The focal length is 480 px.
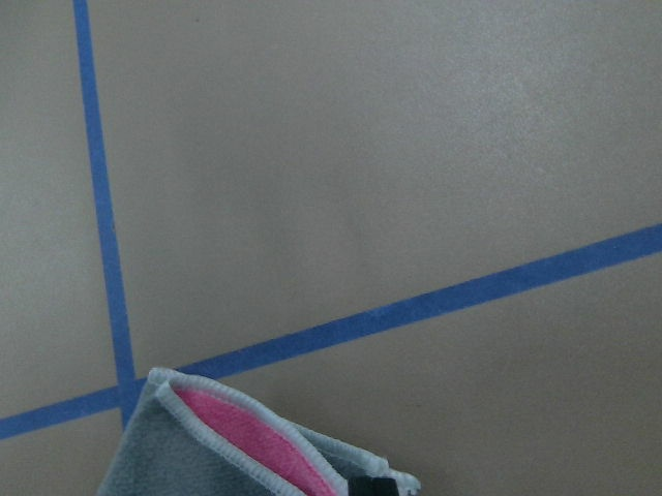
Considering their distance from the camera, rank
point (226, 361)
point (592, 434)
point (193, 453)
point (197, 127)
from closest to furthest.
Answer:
point (592, 434) < point (193, 453) < point (226, 361) < point (197, 127)

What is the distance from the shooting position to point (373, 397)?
195 mm

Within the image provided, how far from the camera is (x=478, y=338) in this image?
0.619ft

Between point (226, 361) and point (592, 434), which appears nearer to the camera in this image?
point (592, 434)

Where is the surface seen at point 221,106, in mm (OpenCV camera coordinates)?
(-57, -73, 249)

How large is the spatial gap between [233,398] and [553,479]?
0.124 m

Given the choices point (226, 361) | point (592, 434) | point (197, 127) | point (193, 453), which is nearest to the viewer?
point (592, 434)

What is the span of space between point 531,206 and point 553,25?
0.083 m

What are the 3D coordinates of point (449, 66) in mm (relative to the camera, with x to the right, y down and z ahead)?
(54, -82, 218)

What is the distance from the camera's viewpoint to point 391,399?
0.193 meters

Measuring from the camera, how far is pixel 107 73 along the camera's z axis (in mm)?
278

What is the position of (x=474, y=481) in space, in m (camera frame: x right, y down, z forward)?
(0.054, 0.088, 0.178)

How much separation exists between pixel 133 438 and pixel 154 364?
3.6 centimetres

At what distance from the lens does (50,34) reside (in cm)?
30.0

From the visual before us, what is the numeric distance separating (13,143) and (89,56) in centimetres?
7.0

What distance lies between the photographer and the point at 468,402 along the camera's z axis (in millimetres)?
185

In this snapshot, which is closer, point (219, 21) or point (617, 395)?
point (617, 395)

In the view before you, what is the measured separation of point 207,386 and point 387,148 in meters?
0.130

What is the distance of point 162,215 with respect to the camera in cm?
24.5

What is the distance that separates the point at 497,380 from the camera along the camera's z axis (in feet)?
0.602

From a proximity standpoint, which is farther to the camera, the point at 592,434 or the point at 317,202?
the point at 317,202

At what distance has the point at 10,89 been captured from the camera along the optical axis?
29.9 cm

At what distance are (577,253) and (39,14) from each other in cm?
34.5
